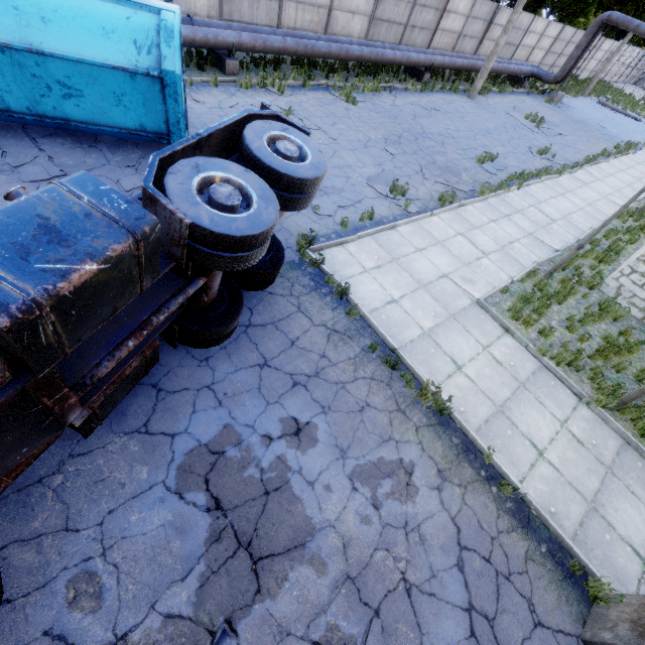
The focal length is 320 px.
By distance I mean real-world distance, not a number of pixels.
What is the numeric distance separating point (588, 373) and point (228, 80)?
14944mm

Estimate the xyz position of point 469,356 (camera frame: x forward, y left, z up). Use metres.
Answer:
(6.87, -3.12, -0.72)

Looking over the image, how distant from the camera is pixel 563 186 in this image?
47.8 ft

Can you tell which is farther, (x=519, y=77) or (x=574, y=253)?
(x=519, y=77)

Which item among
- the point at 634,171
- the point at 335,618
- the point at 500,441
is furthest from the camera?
the point at 634,171

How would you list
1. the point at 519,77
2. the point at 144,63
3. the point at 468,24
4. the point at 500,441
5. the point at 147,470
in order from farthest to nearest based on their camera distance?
the point at 519,77
the point at 468,24
the point at 144,63
the point at 500,441
the point at 147,470

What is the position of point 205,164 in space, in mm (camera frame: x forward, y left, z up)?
(3752, 1366, 1835)

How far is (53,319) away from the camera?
229 cm

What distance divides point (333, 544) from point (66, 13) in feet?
33.5

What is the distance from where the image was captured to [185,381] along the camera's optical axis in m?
5.04

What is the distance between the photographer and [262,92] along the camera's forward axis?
1252 cm

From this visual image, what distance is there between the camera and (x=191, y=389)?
4.99 meters

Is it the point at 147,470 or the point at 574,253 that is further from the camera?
the point at 574,253

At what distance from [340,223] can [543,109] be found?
24.8 metres

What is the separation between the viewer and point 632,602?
420cm

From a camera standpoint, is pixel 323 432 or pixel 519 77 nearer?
pixel 323 432

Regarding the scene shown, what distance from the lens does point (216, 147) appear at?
4488 millimetres

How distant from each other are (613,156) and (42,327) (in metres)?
27.9

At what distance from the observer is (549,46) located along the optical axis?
29.3 m

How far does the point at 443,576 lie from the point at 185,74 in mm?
15972

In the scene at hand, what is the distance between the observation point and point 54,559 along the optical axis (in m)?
3.52

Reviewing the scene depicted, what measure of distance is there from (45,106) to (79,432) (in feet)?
23.4

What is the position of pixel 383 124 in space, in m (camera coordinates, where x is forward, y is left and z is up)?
(13.66, -2.58, 8.39)
